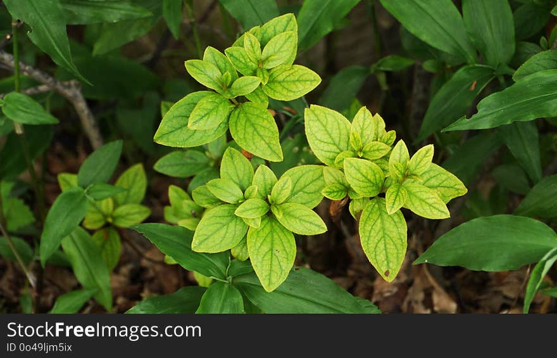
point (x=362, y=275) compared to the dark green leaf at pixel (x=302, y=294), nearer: dark green leaf at pixel (x=302, y=294)
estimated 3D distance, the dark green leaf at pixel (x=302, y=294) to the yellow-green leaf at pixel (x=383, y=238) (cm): 7
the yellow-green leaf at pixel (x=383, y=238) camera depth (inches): 19
